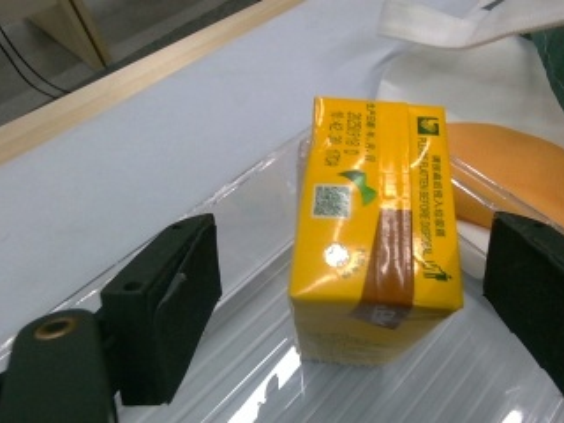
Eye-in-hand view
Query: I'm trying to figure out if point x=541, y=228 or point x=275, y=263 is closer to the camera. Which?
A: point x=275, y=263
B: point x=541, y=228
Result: B
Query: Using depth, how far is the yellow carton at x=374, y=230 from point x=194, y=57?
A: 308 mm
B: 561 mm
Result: A
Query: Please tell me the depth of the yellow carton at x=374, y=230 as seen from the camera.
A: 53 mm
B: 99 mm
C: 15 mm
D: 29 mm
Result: B
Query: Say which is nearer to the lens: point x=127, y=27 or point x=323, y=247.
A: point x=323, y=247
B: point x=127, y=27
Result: A
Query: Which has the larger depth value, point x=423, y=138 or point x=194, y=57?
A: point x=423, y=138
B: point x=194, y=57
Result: B
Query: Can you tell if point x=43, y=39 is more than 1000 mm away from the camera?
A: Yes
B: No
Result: A
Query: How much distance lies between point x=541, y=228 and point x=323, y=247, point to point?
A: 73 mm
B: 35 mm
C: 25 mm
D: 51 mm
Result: D
